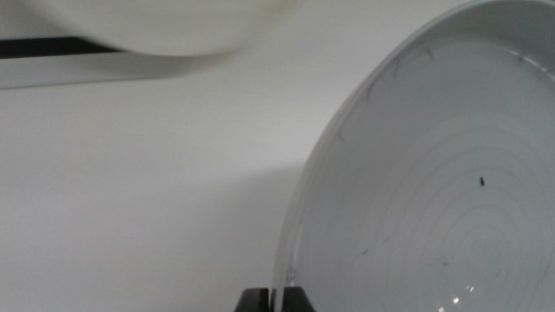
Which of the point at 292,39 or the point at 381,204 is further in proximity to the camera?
the point at 292,39

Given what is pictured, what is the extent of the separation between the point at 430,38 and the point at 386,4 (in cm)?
17.6

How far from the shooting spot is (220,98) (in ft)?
0.859

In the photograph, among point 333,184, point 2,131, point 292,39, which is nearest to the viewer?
point 333,184

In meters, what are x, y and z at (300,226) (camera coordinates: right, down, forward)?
(0.006, 0.020, 0.121)

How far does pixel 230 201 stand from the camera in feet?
0.822

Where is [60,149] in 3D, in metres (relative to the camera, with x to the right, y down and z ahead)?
(-0.118, -0.003, 0.240)

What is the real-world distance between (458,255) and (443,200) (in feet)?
0.067

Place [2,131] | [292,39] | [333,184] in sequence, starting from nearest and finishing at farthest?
1. [333,184]
2. [2,131]
3. [292,39]

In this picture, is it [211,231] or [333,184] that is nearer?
[333,184]

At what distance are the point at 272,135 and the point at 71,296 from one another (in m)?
0.141

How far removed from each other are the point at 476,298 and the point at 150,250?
167mm

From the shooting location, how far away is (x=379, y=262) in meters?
0.131

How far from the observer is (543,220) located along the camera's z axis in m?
0.159

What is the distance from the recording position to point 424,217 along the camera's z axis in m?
0.136

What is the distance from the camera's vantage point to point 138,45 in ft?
0.811

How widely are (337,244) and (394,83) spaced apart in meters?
0.052

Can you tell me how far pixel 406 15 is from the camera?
292mm

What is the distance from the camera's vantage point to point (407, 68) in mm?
131

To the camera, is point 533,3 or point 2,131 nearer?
point 533,3

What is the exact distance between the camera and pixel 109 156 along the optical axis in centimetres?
24.6

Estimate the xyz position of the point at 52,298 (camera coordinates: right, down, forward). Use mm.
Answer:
(-117, 75, 231)
